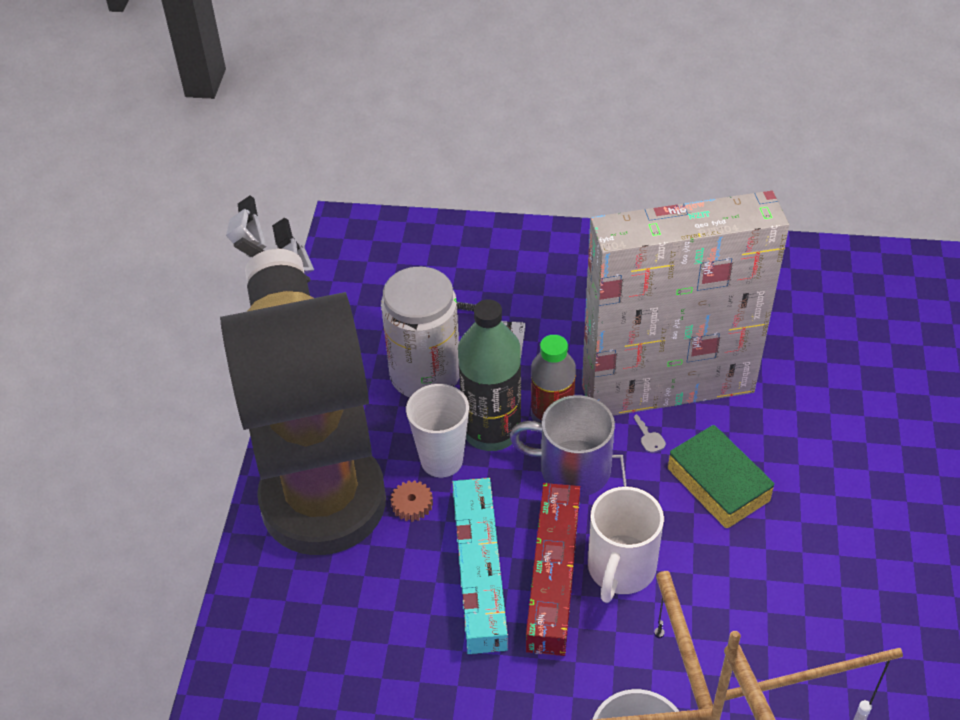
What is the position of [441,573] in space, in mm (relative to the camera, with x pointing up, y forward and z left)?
(-232, 1454, 42)

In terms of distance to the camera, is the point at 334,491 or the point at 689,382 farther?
the point at 689,382

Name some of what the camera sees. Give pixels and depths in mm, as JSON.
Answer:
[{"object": "mug", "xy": [625, 527], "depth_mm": 1462}, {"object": "box", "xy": [680, 301], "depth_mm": 1452}]

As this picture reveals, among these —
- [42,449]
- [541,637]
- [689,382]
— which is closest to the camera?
[541,637]

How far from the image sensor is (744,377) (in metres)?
1.577

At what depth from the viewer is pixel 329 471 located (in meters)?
1.409

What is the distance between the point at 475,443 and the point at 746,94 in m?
1.901

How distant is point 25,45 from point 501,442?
236.1 centimetres

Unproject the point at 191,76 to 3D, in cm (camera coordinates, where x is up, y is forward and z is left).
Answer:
(67.5, 318.2, 68.7)

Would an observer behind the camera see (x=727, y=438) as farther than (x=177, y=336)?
No

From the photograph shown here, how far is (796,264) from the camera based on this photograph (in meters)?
1.740

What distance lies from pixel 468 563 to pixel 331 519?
0.161m

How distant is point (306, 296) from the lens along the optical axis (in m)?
1.473

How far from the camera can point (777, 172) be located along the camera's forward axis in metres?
3.010

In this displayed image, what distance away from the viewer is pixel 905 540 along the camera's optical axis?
146.6 cm

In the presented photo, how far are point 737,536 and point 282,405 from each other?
1.838ft

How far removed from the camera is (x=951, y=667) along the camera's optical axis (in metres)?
1.367

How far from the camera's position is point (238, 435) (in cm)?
256.9
